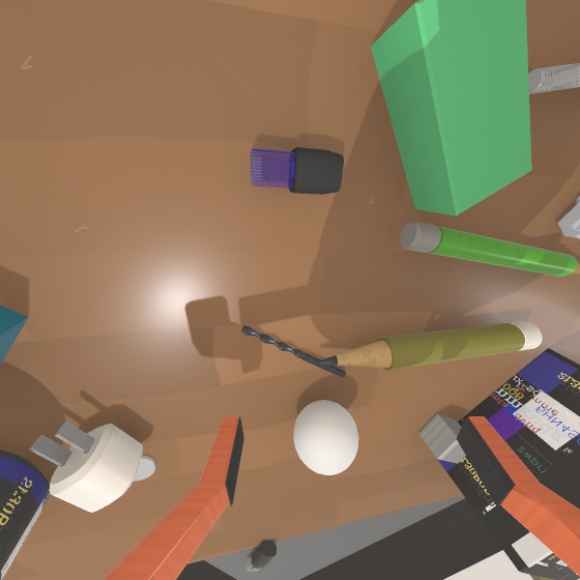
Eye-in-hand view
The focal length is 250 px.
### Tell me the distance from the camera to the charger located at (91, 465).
0.106 m

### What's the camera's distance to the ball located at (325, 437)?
0.123 m

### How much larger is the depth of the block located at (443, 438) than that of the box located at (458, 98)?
0.098 m

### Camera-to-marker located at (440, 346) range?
0.133 m

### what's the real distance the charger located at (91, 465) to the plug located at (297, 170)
0.149 m

